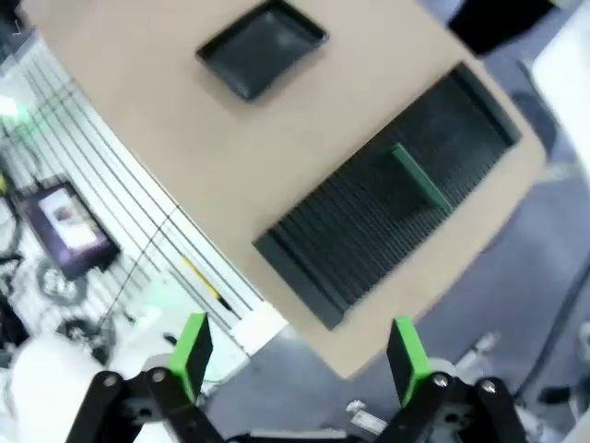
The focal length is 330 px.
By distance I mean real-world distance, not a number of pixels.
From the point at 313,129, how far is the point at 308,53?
12.9 cm

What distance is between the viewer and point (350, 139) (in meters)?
0.515

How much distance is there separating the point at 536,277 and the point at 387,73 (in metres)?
1.610

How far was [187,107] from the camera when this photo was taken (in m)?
0.504

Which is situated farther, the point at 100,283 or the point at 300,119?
the point at 100,283

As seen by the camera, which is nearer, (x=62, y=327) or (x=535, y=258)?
(x=62, y=327)

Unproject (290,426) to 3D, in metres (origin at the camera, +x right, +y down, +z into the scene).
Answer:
(-0.017, 0.936, 1.393)

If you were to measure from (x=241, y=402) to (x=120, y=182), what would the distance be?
1.183 metres

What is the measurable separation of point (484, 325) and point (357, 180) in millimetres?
1416

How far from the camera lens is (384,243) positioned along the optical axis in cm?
49.5

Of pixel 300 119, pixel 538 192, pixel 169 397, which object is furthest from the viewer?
pixel 538 192

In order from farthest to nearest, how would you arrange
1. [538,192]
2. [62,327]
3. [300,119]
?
[538,192] → [62,327] → [300,119]

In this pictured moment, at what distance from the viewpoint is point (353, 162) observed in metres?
0.494

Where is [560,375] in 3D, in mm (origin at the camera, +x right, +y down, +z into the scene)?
(1724, 930, 1479)

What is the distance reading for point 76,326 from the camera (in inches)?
23.78

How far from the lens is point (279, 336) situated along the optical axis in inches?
55.18

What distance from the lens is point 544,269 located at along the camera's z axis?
1475 mm

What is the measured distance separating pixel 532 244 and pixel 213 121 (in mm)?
1733

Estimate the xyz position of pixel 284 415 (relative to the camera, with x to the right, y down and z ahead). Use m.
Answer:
(-0.047, 0.869, 1.393)

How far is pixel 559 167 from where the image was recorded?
2.332 ft

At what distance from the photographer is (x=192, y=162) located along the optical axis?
0.504 meters

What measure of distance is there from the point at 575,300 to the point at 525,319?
0.491 m

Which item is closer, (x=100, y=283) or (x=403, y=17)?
(x=403, y=17)
